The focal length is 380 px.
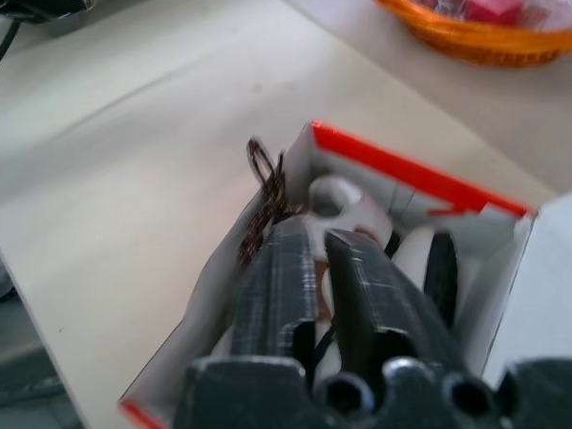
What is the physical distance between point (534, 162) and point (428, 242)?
0.539ft

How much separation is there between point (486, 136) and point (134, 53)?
1.162ft

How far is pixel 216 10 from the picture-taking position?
1.409ft

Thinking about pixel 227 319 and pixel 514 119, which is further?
pixel 514 119

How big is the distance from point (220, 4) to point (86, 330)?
372mm

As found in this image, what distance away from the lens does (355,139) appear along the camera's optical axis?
8.45 inches

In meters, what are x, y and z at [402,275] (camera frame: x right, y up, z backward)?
(0.023, -0.012, -0.074)

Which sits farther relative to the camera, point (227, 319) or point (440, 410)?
point (227, 319)

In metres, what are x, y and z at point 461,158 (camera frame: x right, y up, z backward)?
(0.143, 0.046, -0.306)

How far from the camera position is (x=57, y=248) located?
287mm

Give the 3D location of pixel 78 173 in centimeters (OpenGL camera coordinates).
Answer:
(-17.7, 3.5, -32.4)

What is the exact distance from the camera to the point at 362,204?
0.691 ft

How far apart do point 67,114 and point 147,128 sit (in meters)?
0.09

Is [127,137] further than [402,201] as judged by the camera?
Yes

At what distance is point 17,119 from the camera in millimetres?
361

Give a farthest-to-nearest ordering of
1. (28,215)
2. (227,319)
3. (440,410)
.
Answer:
1. (28,215)
2. (227,319)
3. (440,410)

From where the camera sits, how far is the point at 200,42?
1.324ft

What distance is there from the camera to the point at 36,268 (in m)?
0.28

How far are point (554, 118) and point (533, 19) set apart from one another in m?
0.08

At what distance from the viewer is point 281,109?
348 millimetres

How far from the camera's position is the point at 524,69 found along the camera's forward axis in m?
0.35

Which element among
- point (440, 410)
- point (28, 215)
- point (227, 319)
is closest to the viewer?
point (440, 410)

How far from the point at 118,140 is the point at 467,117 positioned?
1.012 ft
